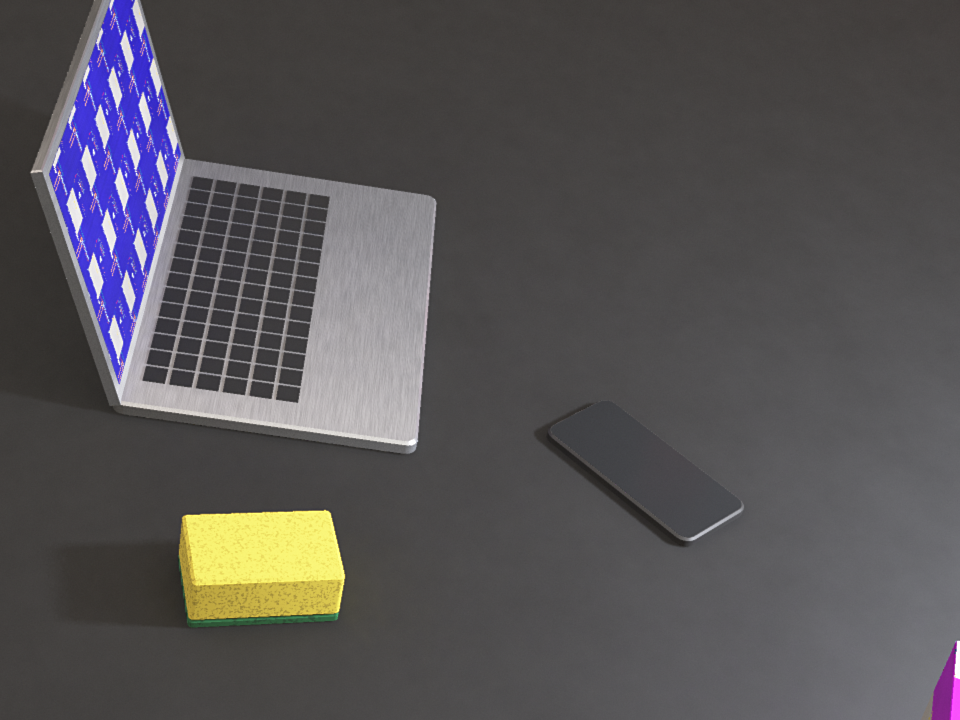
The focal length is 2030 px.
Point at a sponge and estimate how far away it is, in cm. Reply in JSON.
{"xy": [260, 568], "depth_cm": 126.8}
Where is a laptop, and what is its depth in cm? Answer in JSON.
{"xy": [228, 266], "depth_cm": 155.3}
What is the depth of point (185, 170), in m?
1.646
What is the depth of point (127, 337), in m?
1.444
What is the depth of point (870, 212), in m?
1.789
